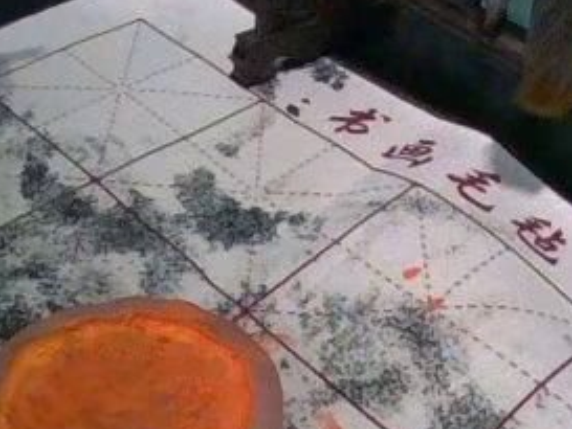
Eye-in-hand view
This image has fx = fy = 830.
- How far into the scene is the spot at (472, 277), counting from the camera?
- 31.9 centimetres
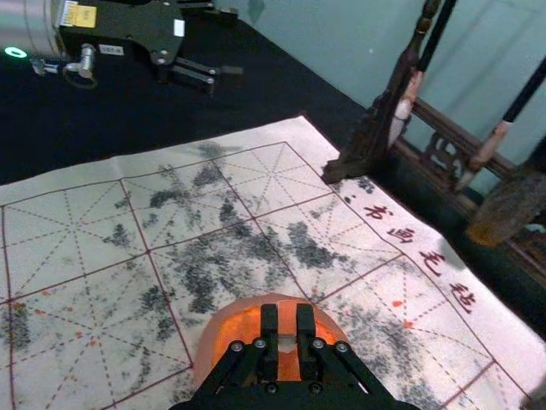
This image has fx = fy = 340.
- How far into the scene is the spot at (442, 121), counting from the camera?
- 28.3 centimetres
